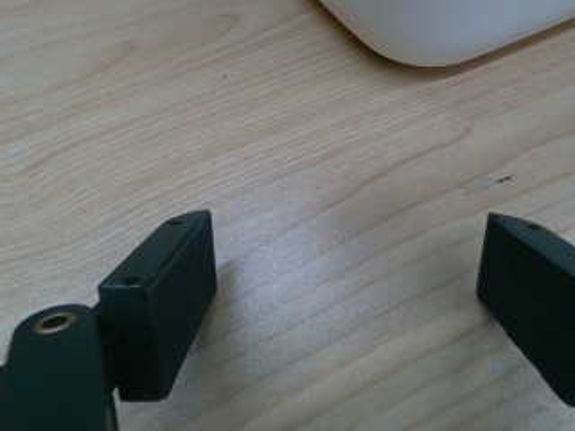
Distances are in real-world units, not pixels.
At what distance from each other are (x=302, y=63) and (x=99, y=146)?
0.077 m

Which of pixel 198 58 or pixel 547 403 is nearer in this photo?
pixel 547 403

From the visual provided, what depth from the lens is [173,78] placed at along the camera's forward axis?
0.145 meters

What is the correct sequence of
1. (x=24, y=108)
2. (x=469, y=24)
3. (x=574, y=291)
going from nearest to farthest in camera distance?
(x=574, y=291) → (x=469, y=24) → (x=24, y=108)

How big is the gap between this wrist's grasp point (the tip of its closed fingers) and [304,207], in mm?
15

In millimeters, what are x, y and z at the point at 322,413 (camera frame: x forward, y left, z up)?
(91, -8, -47)

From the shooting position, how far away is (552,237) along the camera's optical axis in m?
0.071

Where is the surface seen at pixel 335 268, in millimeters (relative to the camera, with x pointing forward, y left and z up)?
(107, -13, -15)

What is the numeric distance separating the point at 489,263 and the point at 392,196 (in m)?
0.039

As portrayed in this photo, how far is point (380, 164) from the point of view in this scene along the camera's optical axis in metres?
0.123

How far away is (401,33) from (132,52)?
0.101 metres

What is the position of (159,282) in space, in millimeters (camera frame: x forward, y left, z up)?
(67, 21, -11)

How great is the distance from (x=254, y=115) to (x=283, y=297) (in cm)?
6.5

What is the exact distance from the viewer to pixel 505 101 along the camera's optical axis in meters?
0.134

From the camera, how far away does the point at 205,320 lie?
103 mm

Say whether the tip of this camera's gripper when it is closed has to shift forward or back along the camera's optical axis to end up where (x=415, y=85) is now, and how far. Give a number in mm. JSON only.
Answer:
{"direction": "forward", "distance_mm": 27}

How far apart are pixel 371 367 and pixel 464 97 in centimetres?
9.9

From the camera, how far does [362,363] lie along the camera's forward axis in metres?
0.095

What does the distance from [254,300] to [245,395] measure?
23mm

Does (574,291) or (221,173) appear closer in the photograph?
(574,291)

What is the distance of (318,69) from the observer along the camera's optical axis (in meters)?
0.145

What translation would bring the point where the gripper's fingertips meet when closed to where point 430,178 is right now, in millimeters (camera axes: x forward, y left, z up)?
(7, -29, 19)

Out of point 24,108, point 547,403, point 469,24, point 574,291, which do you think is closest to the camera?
point 574,291

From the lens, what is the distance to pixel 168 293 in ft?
0.230

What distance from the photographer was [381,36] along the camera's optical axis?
13.0 centimetres

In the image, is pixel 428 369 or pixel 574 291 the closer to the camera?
pixel 574 291

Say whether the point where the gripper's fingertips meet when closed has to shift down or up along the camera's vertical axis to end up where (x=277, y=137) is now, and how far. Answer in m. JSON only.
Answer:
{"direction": "up", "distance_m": 0.034}
